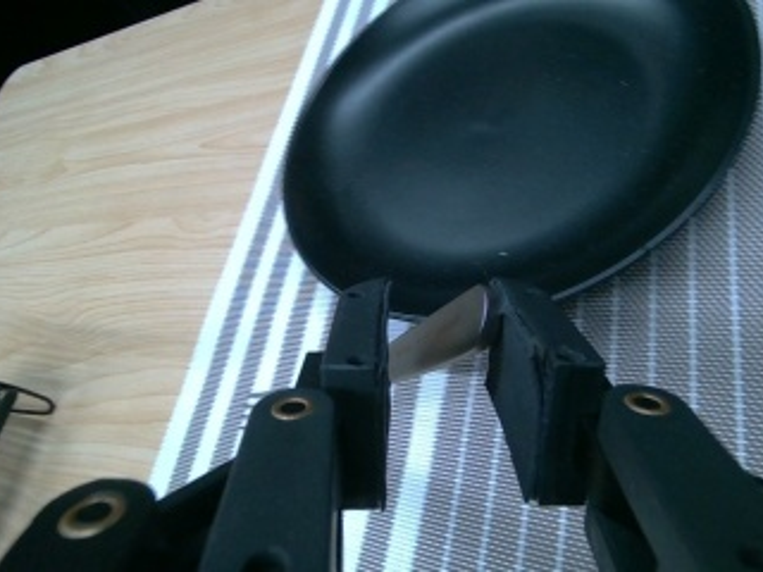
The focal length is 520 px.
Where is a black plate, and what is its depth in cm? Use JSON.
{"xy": [518, 134], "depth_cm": 24.0}
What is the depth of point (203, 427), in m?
0.259
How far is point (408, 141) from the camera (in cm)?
26.8
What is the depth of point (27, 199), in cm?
46.1
